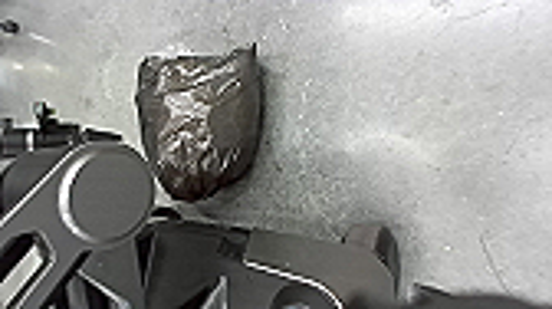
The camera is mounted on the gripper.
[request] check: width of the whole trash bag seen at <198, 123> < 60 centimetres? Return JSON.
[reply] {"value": true}
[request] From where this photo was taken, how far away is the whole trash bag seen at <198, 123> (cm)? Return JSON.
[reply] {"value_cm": 57.8}
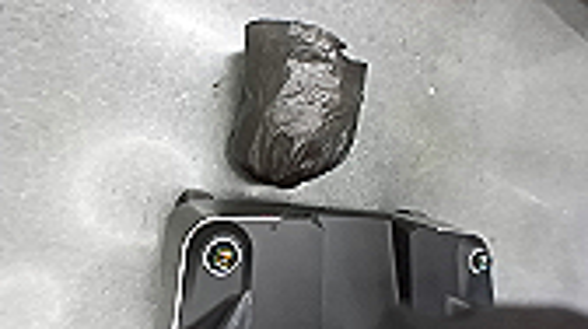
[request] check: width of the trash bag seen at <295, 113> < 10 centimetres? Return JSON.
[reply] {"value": false}
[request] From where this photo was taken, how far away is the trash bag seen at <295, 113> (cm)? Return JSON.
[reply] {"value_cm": 62.1}
